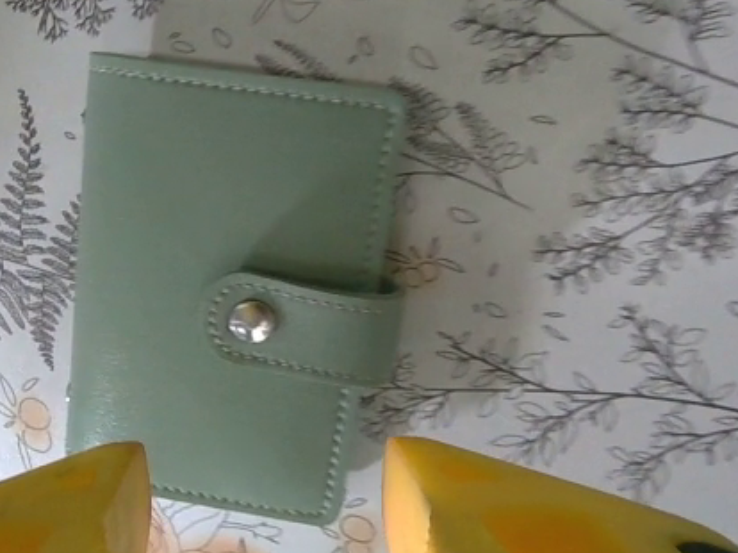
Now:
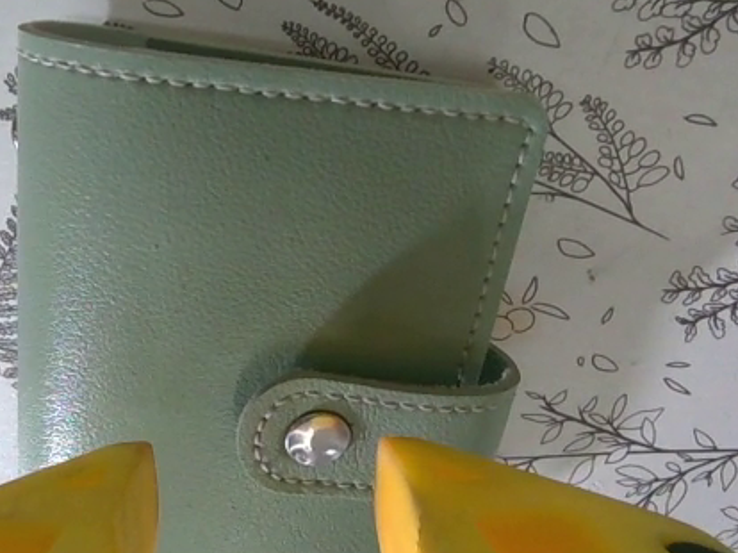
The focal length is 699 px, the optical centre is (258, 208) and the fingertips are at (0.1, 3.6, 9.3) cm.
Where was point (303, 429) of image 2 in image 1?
[242, 312]
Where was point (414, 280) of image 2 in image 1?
[320, 215]
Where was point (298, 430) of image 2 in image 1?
[238, 313]
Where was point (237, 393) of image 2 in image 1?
[203, 285]
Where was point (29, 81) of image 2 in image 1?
[93, 84]
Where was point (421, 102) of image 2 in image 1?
[318, 93]
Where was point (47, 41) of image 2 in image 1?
[102, 57]
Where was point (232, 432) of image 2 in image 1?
[198, 312]
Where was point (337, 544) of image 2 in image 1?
[271, 414]
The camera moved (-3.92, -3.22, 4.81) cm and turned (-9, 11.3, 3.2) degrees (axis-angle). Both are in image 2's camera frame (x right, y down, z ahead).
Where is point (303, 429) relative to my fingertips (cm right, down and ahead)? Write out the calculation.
In image 1: (242, 312)
Lens distortion: small
Without the rotation = (242, 312) rotated by (9, -11.3, -3.2) degrees = (105, 207)
Parallax in y = 207 - 429 = -222 px
Pixels from centre = 207 - 208 = -1 px
Depth = (focal length * move down - pixels from centre * move ahead) / parallax = (699 * (-3.22) - (-1) * 4.81) / (-222) = (-2250.78 - (-4.81)) / (-222) = -2245.97 / (-222) = 10.1 cm
Right of the camera = (x - centre x) * depth / focal length = (303 - 258) * 10.1 / 699 = 0.7 cm
Down from the camera = (y - centre y) * depth / focal length = (429 - 208) * 10.1 / 699 = 3.2 cm
Offset = (right, down, depth) - fingertips = (0.7, 3.2, 10.1) - (0.1, 3.6, 9.3) = (0.6, -0.4, 0.8) cm
Between the fingers? maybe
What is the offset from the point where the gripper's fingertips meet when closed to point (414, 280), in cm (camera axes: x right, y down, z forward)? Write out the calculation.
In image 1: (320, 215)
Lens distortion: small
Without the rotation = (320, 215) rotated by (9, -11.3, -3.2) degrees = (179, 104)
Parallax in x = 179 - 414 = -235 px
Pixels from centre = 179 - 258 = -79 px
Depth = (focal length * move right - pixels from centre * move ahead) / parallax = (699 * (-3.92) - (-79) * 4.81) / (-235) = (-2740.08 - (-379.99)) / (-235) = -2360.09 / (-235) = 10.0 cm
Right of the camera = (x - centre x) * depth / focal length = (414 - 258) * 10.0 / 699 = 2.2 cm
Down from the camera = (y - centre y) * depth / focal length = (280 - 208) * 10.0 / 699 = 1.0 cm
Offset = (right, down, depth) - fingertips = (2.2, 1.0, 10.0) - (0.1, 3.6, 9.3) = (2.1, -2.6, 0.7) cm
Between the fingers? no
